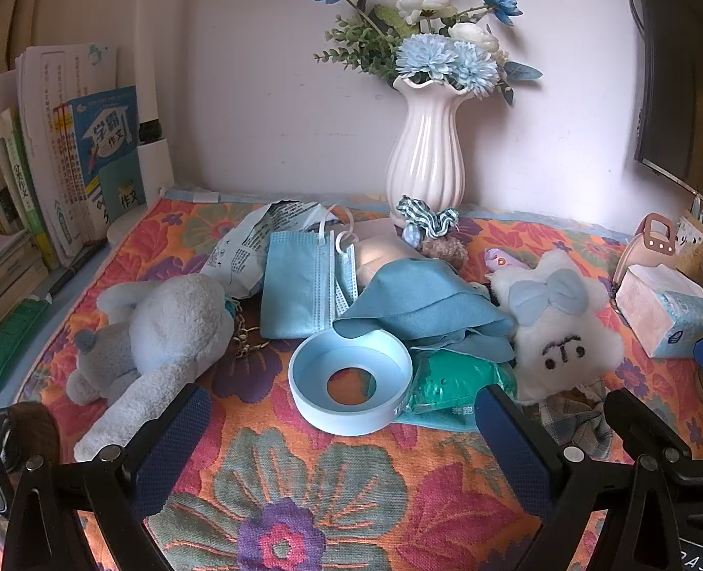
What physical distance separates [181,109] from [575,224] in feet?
2.199

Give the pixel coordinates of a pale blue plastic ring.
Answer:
(349, 379)

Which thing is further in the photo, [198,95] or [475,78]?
[198,95]

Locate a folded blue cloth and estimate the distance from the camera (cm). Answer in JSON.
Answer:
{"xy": [420, 302], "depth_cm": 18.4}

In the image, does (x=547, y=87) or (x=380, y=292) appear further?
(x=547, y=87)

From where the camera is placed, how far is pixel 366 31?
0.267m

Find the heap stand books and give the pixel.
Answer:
[57,158]

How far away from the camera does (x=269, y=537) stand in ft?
0.340

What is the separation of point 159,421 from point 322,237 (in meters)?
0.185

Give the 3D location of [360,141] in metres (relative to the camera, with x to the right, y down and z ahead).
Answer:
(0.014, -0.203, 0.410)

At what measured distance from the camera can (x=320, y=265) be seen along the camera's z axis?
22.5cm

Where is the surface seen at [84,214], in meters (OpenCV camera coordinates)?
(-0.357, -0.100, 0.302)

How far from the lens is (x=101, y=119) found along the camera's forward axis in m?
0.284

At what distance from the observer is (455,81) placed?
0.796ft

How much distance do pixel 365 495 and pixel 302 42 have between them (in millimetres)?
478

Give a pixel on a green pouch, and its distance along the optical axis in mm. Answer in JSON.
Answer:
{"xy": [452, 379], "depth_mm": 152}

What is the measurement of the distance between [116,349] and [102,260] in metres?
0.244

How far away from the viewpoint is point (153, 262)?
27.2 cm

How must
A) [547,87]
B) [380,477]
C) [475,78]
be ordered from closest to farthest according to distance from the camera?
1. [380,477]
2. [475,78]
3. [547,87]

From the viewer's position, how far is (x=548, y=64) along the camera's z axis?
30.7 cm

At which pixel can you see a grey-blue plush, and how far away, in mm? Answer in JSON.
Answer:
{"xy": [159, 328], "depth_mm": 141}

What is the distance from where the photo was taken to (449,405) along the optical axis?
15.0cm

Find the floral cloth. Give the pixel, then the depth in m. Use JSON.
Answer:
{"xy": [293, 515], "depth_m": 0.114}
